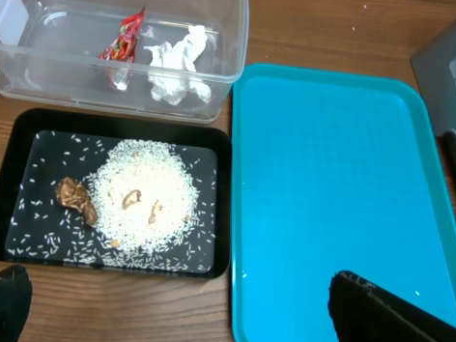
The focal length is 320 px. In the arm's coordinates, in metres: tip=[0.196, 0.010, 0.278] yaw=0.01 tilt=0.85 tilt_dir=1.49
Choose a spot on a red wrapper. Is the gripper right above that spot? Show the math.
Red wrapper: at (119, 51)
Where the gripper would land: (153, 295)
Offset right in the image ≈ -0.059 m
Offset up in the image ≈ 0.305 m
Image right, in the arm's axes = (cos(yaw), sin(yaw)) = (cos(0.01), sin(0.01)) = (1.000, 0.010)
Image up, in the arm's axes = (-sin(yaw), cos(yaw)) = (-0.010, 1.000)
Move = offset right × image right + offset up × image up = -0.059 × (1.000, 0.010) + 0.305 × (-0.010, 1.000) = (-0.062, 0.304) m
Target = tip + move = (0.196, 0.010) + (-0.062, 0.304) = (0.134, 0.314) m
Distance to move = √((-0.062)² + 0.304²) = 0.310 m
Lined up (within 0.02 m)? 0.310 ≥ 0.02, so no
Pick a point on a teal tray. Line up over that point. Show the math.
Teal tray: at (342, 204)
Where the gripper would land: (153, 295)
Offset right in the image ≈ 0.249 m
Offset up in the image ≈ 0.117 m
Image right, in the arm's axes = (cos(yaw), sin(yaw)) = (cos(0.01), sin(0.01)) = (1.000, 0.010)
Image up, in the arm's axes = (-sin(yaw), cos(yaw)) = (-0.010, 1.000)
Move = offset right × image right + offset up × image up = 0.249 × (1.000, 0.010) + 0.117 × (-0.010, 1.000) = (0.248, 0.119) m
Target = tip + move = (0.196, 0.010) + (0.248, 0.119) = (0.444, 0.129) m
Distance to move = √(0.248² + 0.119²) = 0.275 m
Lined up to begin with (within 0.02 m)? 0.275 ≥ 0.02, so no
